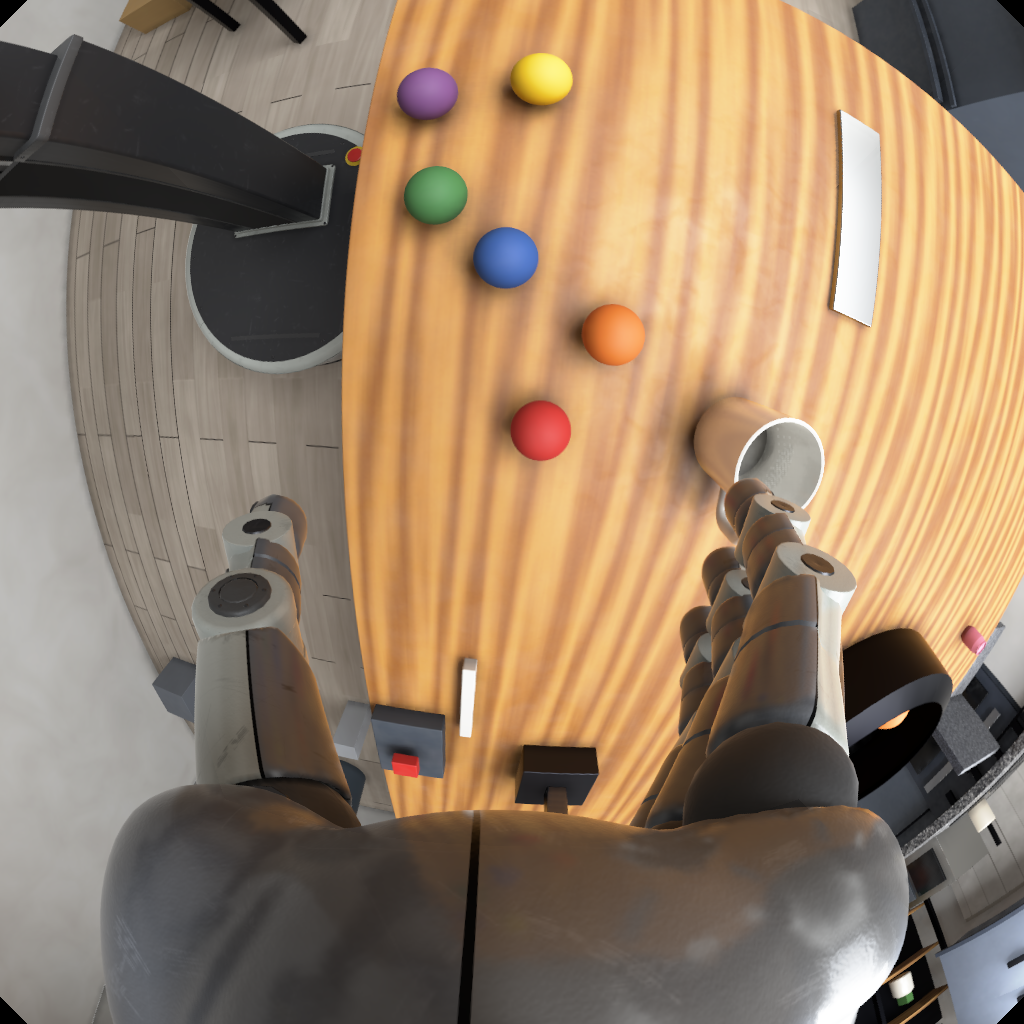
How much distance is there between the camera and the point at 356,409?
0.363 meters

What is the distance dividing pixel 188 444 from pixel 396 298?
131.9 cm

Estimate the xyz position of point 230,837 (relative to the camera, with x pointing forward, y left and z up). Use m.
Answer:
(0.027, 0.029, -0.033)

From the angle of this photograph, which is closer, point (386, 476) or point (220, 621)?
point (220, 621)

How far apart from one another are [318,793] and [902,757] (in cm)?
104.8

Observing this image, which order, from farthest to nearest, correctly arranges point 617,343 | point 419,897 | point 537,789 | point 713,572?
point 537,789, point 617,343, point 713,572, point 419,897

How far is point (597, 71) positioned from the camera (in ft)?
0.724

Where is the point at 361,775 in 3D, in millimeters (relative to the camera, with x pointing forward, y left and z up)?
(1896, 815, -1426)

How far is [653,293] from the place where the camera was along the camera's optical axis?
31.2 cm

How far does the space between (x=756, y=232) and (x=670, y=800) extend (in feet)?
1.370

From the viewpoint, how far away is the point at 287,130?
57.0cm

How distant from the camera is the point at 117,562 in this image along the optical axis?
1405 mm

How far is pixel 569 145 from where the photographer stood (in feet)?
0.848

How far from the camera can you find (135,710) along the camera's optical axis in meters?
1.490

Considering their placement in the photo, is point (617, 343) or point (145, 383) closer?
point (617, 343)

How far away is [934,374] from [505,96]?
21.64 inches

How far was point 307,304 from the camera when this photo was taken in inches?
29.56

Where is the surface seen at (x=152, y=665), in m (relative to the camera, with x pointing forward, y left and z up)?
(1.690, 2.040, -0.871)

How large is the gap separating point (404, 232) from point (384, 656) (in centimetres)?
46.3

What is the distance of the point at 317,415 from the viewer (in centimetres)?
111.8

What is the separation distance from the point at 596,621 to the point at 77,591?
2.204 m

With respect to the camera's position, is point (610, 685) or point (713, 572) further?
point (610, 685)

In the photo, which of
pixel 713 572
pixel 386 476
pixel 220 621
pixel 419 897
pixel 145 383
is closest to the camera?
pixel 419 897
